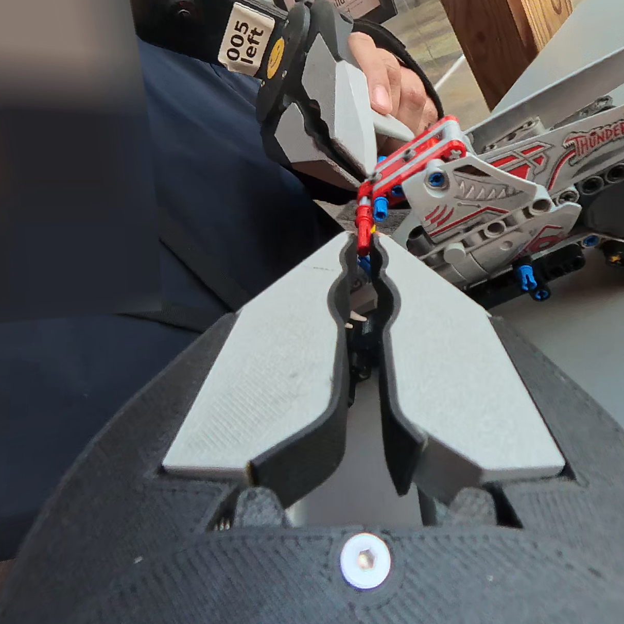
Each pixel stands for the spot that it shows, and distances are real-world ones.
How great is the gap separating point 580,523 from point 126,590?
5.8cm

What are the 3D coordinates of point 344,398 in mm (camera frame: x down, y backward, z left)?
(17, -85, -7)

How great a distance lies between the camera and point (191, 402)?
7.9cm

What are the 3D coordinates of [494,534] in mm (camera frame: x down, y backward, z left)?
(28, -53, -23)

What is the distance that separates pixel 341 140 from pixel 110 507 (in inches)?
6.16

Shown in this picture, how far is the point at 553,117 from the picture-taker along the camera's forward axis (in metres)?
0.139

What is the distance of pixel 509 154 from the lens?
129mm

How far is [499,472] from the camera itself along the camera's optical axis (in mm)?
63

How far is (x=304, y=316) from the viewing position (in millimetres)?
97

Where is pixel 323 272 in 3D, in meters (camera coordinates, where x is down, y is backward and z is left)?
(-0.011, -0.111, -0.004)

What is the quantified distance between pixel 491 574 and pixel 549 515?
0.015 meters

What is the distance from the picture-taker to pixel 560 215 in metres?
0.133

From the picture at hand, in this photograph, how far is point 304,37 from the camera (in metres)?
0.223

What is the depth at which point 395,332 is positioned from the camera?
90mm

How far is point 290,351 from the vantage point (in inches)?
3.45
